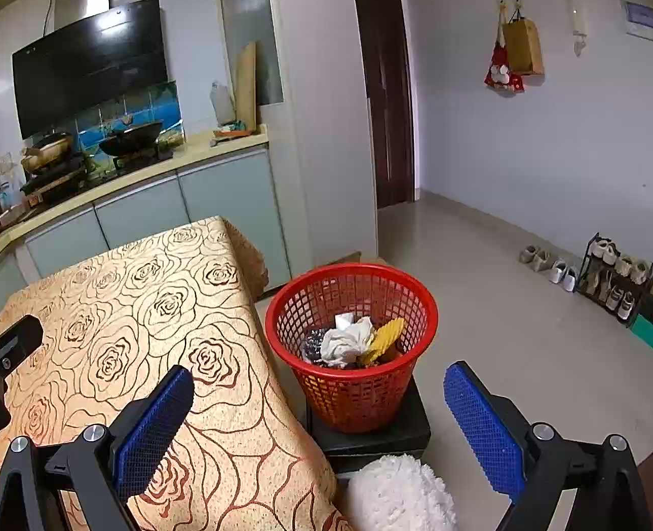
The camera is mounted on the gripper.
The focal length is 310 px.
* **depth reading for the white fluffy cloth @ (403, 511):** 0.243 m
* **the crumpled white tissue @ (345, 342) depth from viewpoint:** 0.360 m
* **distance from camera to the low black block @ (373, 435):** 0.394 m
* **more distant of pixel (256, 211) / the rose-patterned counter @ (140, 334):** Pixel (256, 211)
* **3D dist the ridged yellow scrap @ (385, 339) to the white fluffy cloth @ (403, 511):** 0.211 m
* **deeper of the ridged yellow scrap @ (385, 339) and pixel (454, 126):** Pixel (454, 126)
